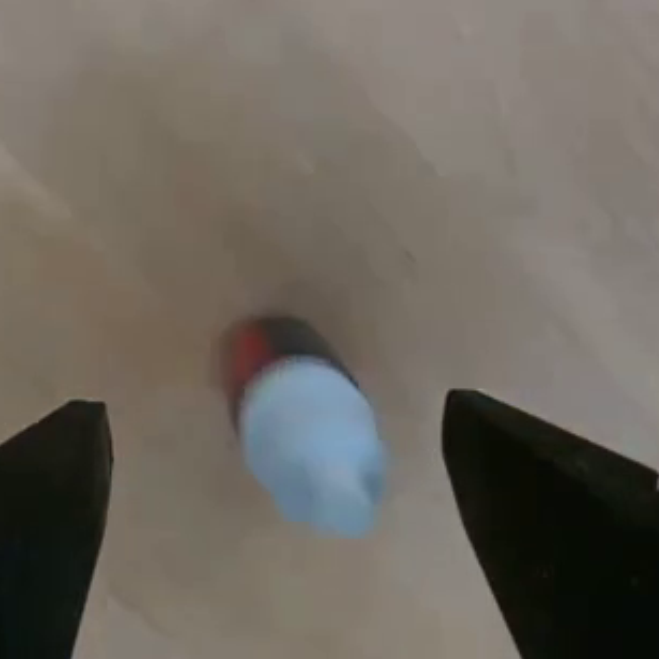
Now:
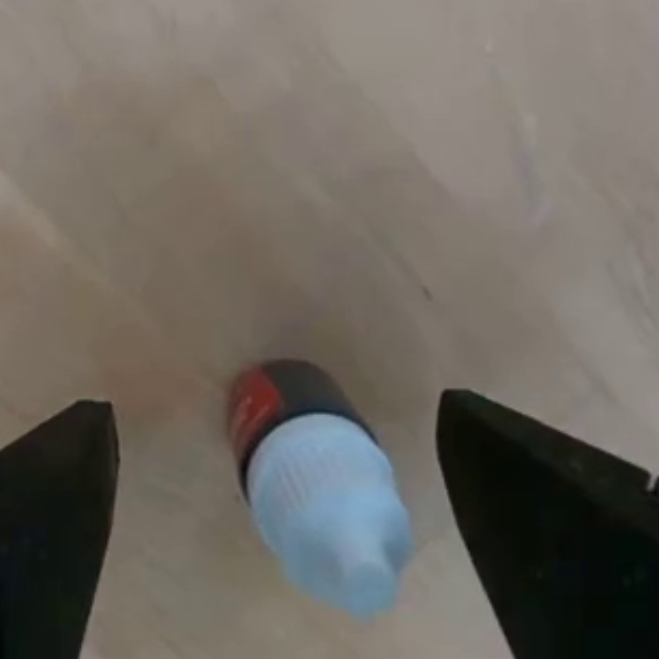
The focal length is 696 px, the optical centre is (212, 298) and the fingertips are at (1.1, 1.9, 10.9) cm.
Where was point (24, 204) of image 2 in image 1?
[23, 178]
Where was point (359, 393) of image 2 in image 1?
[343, 343]
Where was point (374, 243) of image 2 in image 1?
[356, 207]
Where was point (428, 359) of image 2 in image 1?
[409, 314]
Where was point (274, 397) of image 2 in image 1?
[264, 351]
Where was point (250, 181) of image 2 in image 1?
[236, 152]
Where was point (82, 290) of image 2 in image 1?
[80, 257]
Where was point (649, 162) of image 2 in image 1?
[618, 126]
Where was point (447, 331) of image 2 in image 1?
[428, 289]
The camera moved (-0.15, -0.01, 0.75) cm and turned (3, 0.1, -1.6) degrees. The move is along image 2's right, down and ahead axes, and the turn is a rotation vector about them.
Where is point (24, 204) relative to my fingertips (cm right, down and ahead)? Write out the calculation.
Match in image 1: (23, 178)
Lens distortion: small
With the camera's turn undone = (23, 178) rotated by (-3, -0.1, 1.6) degrees = (26, 210)
Disparity in y = 210 - 204 = 6 px, too small to triangulate
Estimated depth ≈ 10.4 cm
Right of the camera = (x - centre x) · depth / focal length = (24 - 212) · 10.4 / 696 = -2.8 cm
Down from the camera = (y - centre y) · depth / focal length = (204 - 298) · 10.4 / 696 = -1.4 cm
Offset = (right, down, depth) - fingertips = (-2.8, -1.4, 10.4) - (1.1, 1.9, 10.9) = (-3.9, -3.3, -0.5) cm
If I closed now, would that point be between the fingertips? no
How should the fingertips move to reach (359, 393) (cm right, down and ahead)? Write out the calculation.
Match in image 1: (343, 343)
Lens distortion: small
With the camera's turn undone = (343, 343) rotated by (-3, -0.1, 1.6) degrees = (341, 383)
Disparity in x = 341 - 359 = -18 px
Pixels from centre = 341 - 212 = 129 px
Depth = (focal length · move right - pixels from centre · move ahead) / disparity = (696 · (-0.15) - 129 · 0.75) / (-18) = (-104.4 - 96.75) / (-18) = -201.15 / (-18) = 11.2 cm
Right of the camera = (x - centre x) · depth / focal length = (359 - 212) · 11.2 / 696 = 2.4 cm
Down from the camera = (y - centre y) · depth / focal length = (393 - 298) · 11.2 / 696 = 1.5 cm
Offset = (right, down, depth) - fingertips = (2.4, 1.5, 11.2) - (1.1, 1.9, 10.9) = (1.3, -0.4, 0.3) cm
If I closed now, would that point be between the fingertips? yes
